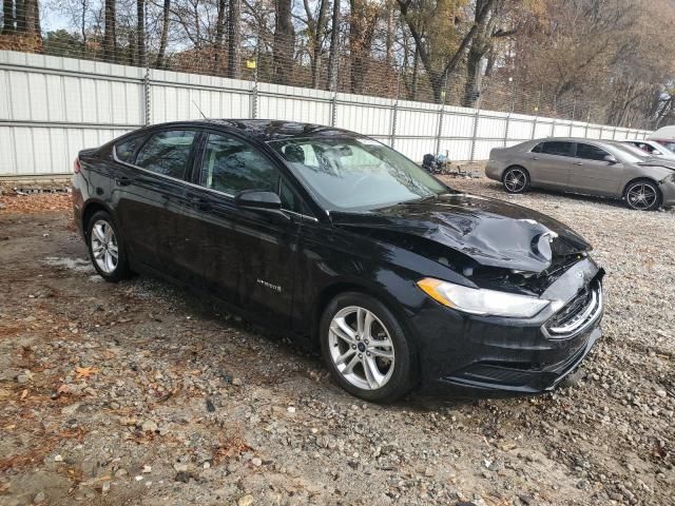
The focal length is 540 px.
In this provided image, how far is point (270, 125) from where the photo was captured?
429 centimetres

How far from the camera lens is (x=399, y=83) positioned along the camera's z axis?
18984 mm

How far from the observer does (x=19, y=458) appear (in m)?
2.59

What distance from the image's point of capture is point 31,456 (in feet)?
8.54

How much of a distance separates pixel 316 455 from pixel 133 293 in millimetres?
2792

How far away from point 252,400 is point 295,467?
0.68 meters

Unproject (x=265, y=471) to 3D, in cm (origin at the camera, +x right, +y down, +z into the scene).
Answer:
(-35, 105, 258)

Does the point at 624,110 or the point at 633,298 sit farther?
the point at 624,110

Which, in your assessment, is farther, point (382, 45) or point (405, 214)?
point (382, 45)

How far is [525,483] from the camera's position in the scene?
261cm

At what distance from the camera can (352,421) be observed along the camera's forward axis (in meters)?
3.03

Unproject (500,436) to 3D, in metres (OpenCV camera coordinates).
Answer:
(0.91, 1.02, 2.99)

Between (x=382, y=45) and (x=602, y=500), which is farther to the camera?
(x=382, y=45)

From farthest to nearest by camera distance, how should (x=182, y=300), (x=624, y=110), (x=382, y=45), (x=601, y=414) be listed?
(x=624, y=110) > (x=382, y=45) > (x=182, y=300) > (x=601, y=414)

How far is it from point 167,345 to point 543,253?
2.64m

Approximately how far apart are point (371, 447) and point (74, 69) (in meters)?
9.25

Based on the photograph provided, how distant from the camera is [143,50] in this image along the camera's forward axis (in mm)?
11727

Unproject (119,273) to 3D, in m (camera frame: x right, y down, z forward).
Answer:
(-2.00, 0.19, 4.94)

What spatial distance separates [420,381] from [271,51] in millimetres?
13384

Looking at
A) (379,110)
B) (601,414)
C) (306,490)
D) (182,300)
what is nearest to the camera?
(306,490)

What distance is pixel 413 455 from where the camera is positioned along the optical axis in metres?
2.76

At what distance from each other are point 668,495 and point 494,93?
2277cm

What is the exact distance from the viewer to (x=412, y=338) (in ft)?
9.64
